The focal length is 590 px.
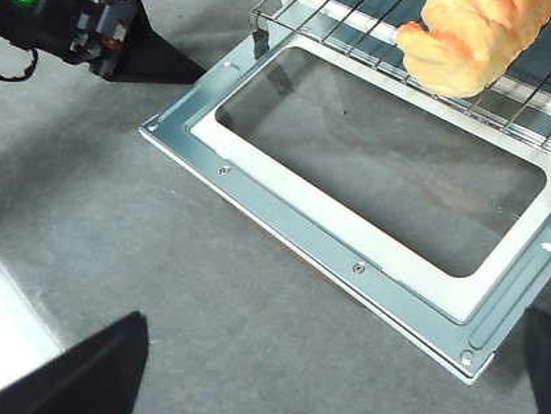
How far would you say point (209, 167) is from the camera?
1.386 ft

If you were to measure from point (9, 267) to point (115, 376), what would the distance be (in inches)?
15.59

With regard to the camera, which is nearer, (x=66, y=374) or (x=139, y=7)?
(x=66, y=374)

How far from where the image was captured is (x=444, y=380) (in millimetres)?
332

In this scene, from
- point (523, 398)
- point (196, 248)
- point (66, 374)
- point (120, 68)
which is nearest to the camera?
point (66, 374)

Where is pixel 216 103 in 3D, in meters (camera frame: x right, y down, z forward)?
(-0.045, -0.079, 0.457)

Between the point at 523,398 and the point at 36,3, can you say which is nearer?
the point at 523,398

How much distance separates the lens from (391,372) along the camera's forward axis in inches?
13.50

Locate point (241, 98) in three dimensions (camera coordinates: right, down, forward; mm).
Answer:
(-29, -91, 502)

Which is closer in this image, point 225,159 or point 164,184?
point 225,159

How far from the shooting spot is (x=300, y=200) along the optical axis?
393 millimetres

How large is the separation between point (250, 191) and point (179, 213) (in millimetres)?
76

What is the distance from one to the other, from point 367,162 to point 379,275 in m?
0.108

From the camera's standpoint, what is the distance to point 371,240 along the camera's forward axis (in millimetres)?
364

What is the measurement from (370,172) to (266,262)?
9.8 centimetres

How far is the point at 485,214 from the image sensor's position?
14.93 inches

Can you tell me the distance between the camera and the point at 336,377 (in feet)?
1.151

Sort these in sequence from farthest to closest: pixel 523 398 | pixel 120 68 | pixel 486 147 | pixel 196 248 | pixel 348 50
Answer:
pixel 120 68
pixel 348 50
pixel 196 248
pixel 486 147
pixel 523 398

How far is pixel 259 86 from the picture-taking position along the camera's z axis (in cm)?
50.4

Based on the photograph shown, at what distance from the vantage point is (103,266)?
0.445 m

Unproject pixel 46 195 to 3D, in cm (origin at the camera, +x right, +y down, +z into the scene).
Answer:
(-18.2, -1.0, 50.1)

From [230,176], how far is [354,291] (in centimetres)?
12.3

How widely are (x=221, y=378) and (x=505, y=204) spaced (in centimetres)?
21.1
